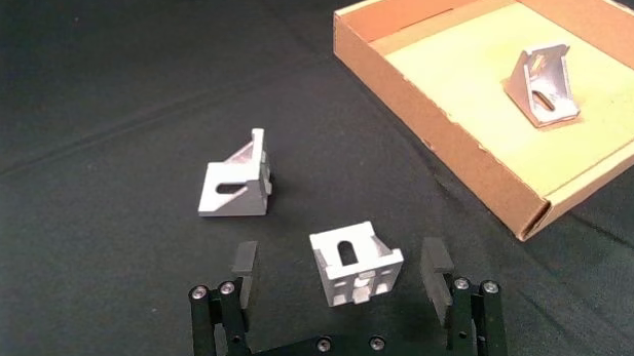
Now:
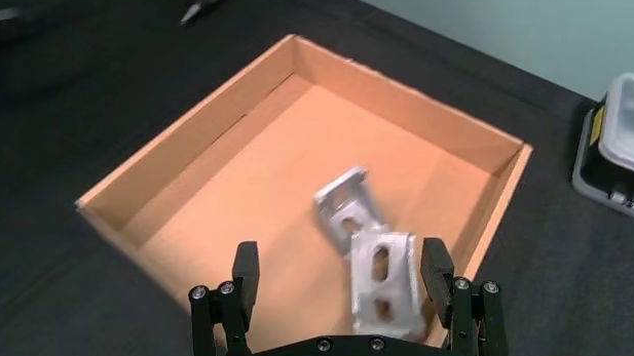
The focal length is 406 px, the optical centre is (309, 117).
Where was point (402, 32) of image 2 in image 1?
out of view
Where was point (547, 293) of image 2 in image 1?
out of view
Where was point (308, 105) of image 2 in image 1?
[510, 14]
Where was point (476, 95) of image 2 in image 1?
out of view
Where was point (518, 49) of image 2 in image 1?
out of view
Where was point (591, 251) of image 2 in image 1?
out of view
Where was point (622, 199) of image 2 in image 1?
out of view
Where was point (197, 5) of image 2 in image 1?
out of view
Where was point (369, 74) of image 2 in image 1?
out of view
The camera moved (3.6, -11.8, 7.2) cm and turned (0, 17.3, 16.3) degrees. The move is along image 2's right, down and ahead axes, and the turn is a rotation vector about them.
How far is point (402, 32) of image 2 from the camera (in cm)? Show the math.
Match in image 1: out of view, so can't triangulate
Depth ≈ 41.0 cm
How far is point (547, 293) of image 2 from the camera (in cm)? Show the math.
Match in image 1: out of view, so can't triangulate
Depth ≈ 24.1 cm
